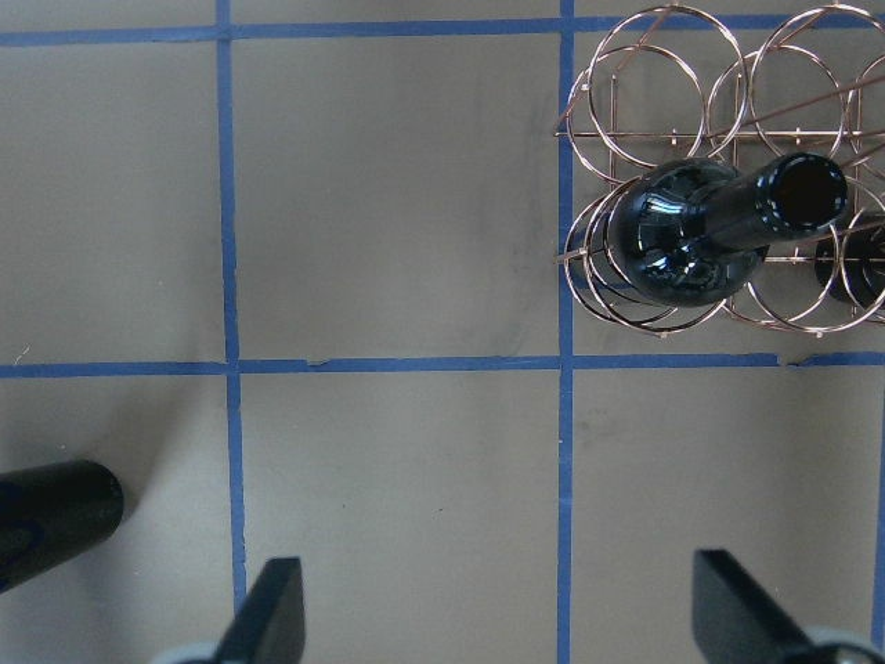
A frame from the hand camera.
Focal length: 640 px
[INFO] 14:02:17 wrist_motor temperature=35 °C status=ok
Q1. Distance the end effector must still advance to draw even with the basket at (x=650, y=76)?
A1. 31.0 cm ahead.

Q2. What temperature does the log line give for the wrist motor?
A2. The log line gives a wrist motor temperature of 35 °C.

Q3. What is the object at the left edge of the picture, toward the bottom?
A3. It is a dark, rounded cylinder, partly cut off by the edge of the picture.

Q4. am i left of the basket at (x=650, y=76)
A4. Yes

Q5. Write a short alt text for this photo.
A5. Dark bottle in a copper wire rack on a taped grid

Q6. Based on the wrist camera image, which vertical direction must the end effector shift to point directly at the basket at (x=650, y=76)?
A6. Go up to aim at the basket at (x=650, y=76).

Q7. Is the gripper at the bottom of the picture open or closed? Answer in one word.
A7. Open

